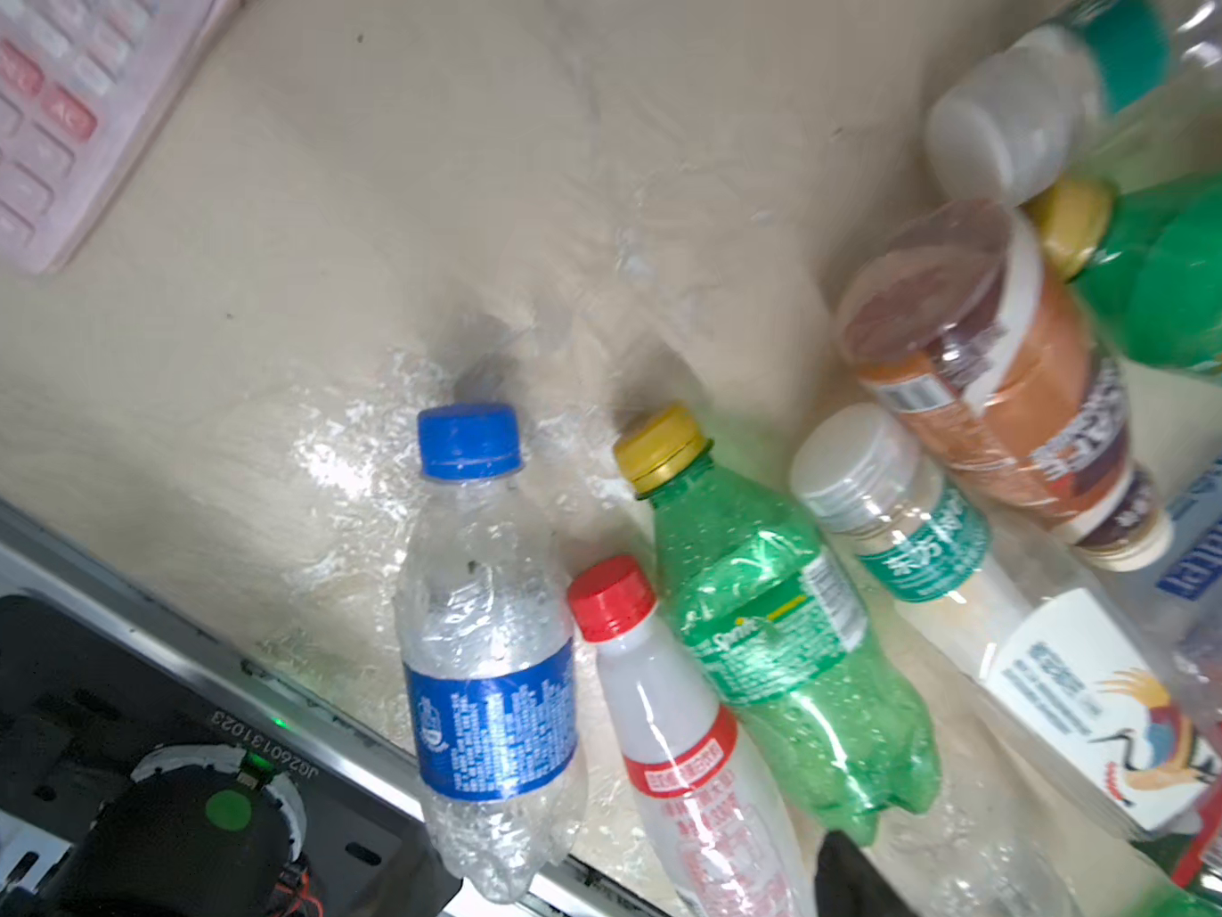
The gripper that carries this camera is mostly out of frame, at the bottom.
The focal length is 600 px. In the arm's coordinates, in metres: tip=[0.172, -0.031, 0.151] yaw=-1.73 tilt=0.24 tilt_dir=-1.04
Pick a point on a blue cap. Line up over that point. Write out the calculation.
Blue cap: pixel (471, 439)
Going straight down, the gripper lands at: (560, 588)
Error right in the picture: about -0.024 m
Error up in the picture: about 0.044 m
Picture right, in the arm's axes = (cos(yaw), sin(yaw)) = (cos(-1.73), sin(-1.73)) = (-0.159, -0.987)
Picture up, in the arm's axes = (-sin(yaw), cos(yaw)) = (0.987, -0.159)
Move = error right * picture right + error up * picture up = -0.024 * (-0.159, -0.987) + 0.044 * (0.987, -0.159) = (0.047, 0.017) m
Goal = tip + move = (0.172, -0.031) + (0.047, 0.017) = (0.219, -0.014) m
Distance to move = sqrt(0.047^2 + 0.017^2) = 0.050 m
Lined up before moving (within 0.02 m)? 0.050 >= 0.02, so no
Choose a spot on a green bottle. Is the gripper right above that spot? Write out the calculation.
Green bottle: pixel (756, 592)
Going straight down, the gripper lands at: (560, 588)
Error right in the picture: about 0.061 m
Error up in the picture: about -0.003 m
Picture right, in the arm's axes = (cos(yaw), sin(yaw)) = (cos(-1.73), sin(-1.73)) = (-0.159, -0.987)
Picture up, in the arm's axes = (-sin(yaw), cos(yaw)) = (0.987, -0.159)
Move = error right * picture right + error up * picture up = 0.061 * (-0.159, -0.987) + (-0.003) * (0.987, -0.159) = (-0.013, -0.060) m
Goal = tip + move = (0.172, -0.031) + (-0.013, -0.060) = (0.159, -0.091) m
Distance to move = sqrt((-0.013)^2 + (-0.060)^2) = 0.061 m
Lined up (within 0.02 m)? 0.061 >= 0.02, so no
